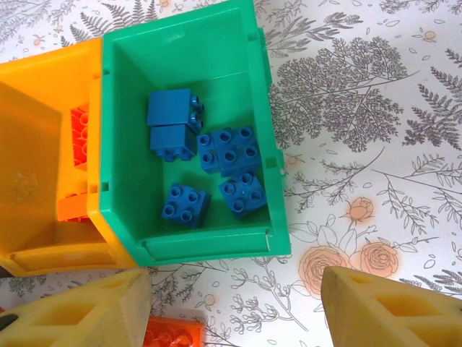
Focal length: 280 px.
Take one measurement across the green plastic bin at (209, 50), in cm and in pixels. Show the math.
Actual size: about 18.2 cm
Edges: (177, 15), (197, 260)
Size in pixels = sqrt((197 - 177)^2 + (260 - 15)^2) = 246 px
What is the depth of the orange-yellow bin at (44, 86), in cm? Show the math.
Actual size: about 18.0 cm
Edges: (36, 56), (68, 270)
Size in pixels = sqrt((68 - 36)^2 + (270 - 56)^2) = 216 px
Depth = focal length * actual size / size in pixels = 280 * 18.0 / 216 = 23.3 cm
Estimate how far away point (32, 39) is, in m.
0.35
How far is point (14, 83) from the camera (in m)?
0.25
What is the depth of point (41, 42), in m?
0.35
